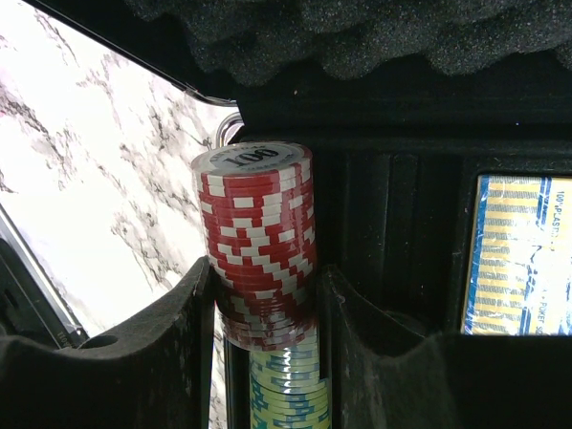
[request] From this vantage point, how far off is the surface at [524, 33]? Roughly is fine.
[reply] ~9 cm
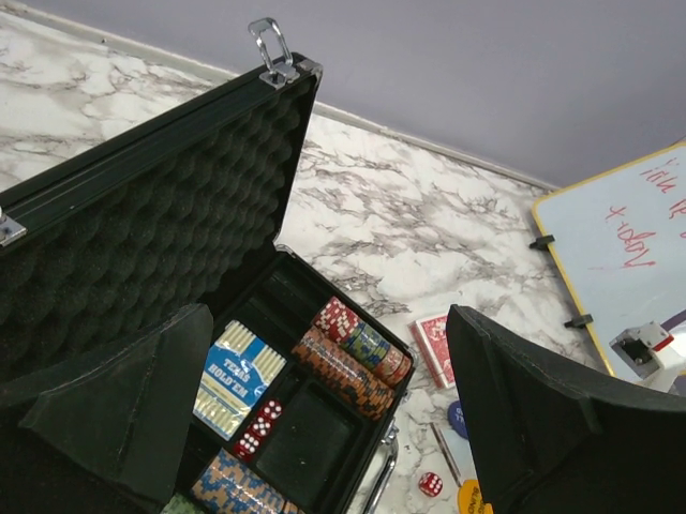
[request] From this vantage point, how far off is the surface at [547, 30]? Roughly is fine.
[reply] ~60 cm
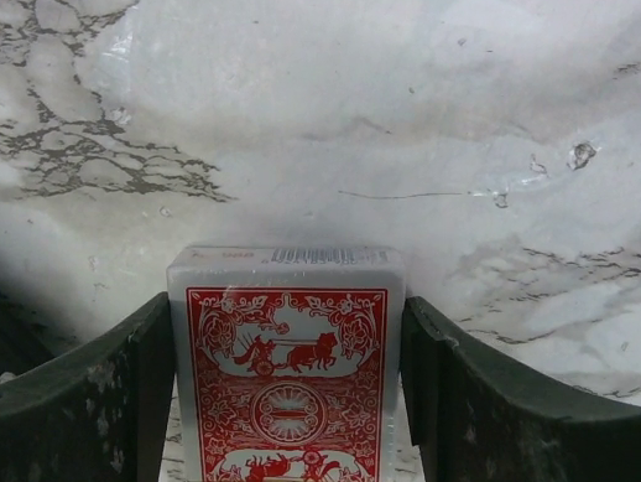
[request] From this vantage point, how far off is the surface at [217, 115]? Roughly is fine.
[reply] ~14 cm
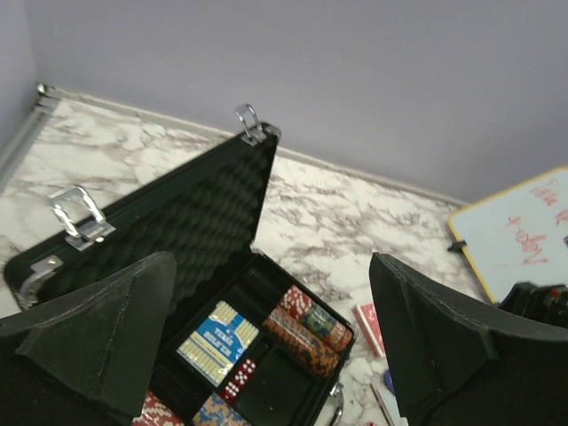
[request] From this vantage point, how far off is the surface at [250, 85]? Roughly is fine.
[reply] ~68 cm
